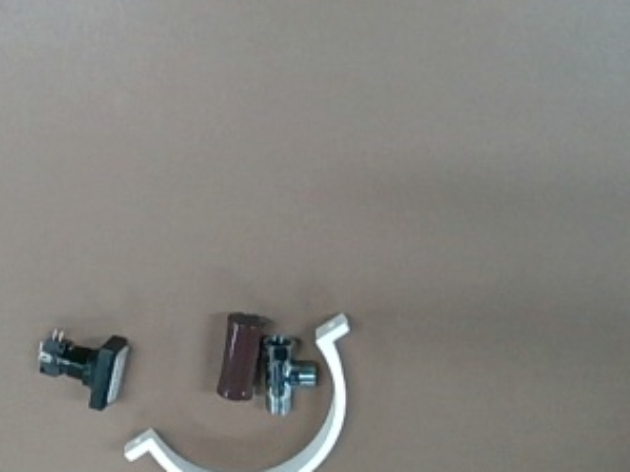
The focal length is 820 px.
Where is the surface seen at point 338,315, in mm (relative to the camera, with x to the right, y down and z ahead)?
(16, 60, 626)

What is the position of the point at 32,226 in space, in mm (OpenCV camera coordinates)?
(-211, -7, 589)

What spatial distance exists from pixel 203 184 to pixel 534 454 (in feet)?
1.097

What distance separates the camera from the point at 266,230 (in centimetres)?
60.7

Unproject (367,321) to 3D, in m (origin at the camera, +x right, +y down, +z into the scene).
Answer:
(0.038, 0.065, 0.629)

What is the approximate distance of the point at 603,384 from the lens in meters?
0.658

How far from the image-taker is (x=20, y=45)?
1.844ft

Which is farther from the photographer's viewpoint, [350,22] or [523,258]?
[523,258]

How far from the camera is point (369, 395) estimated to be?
25.26 inches

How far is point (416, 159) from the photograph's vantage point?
0.608 meters

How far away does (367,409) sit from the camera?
25.35 inches

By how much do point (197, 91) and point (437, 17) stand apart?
0.175 m

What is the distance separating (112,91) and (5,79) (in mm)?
78

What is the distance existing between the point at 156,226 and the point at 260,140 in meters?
0.099

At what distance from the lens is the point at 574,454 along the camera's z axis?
0.669m

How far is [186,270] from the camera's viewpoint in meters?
0.607

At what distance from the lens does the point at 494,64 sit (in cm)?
60.0

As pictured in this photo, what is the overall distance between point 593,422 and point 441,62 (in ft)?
0.995

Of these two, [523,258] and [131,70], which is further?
[523,258]

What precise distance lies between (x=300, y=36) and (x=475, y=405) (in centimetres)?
31.0
